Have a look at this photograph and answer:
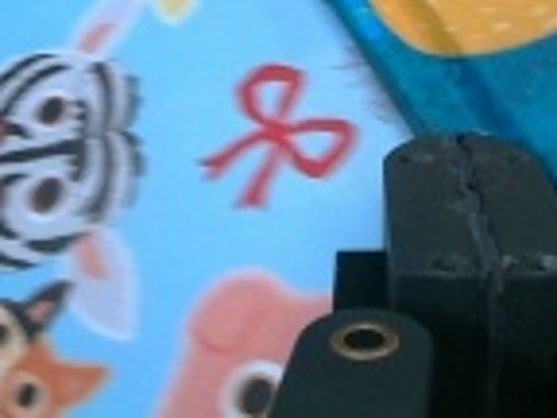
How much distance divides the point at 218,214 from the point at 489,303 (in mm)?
59

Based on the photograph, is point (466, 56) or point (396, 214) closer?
point (396, 214)

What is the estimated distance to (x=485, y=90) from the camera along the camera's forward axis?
112mm

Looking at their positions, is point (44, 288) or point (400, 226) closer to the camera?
point (400, 226)

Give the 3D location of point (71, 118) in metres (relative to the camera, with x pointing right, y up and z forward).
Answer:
(-0.033, 0.015, 0.141)

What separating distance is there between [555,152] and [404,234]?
0.034 m

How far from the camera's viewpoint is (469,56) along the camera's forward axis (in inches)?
4.69

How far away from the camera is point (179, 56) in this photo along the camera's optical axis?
0.140 metres

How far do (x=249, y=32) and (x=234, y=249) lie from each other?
3.8cm

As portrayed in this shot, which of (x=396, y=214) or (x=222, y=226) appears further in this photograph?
(x=222, y=226)

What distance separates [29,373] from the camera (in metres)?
0.124

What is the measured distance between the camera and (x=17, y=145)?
142 millimetres

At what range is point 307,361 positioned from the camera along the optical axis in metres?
0.067

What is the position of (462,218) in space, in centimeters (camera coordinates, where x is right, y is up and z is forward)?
(1.8, -0.1, 8.1)

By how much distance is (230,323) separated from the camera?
11.7cm

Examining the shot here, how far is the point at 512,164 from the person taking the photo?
0.296ft

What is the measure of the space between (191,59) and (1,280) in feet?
0.146

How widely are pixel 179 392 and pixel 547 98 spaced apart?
0.063 meters

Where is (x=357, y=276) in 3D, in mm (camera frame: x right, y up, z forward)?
(8, -7, 86)

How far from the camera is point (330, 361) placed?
0.219ft

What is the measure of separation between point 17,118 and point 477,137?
0.082 metres
